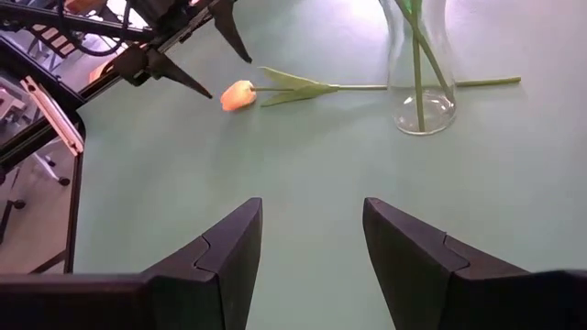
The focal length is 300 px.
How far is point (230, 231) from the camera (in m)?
0.08
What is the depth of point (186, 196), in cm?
34.1
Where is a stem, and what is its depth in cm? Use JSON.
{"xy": [418, 74], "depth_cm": 23.8}
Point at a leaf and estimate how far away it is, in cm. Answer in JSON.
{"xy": [310, 91], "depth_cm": 35.6}
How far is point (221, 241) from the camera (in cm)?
7.1
